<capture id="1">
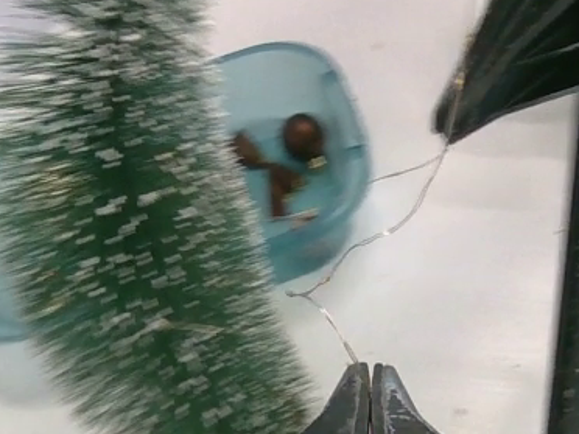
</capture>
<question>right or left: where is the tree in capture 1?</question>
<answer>left</answer>
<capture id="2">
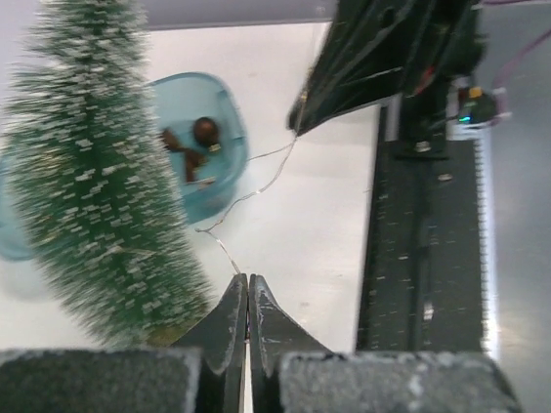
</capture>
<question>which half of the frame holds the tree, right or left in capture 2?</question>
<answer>left</answer>
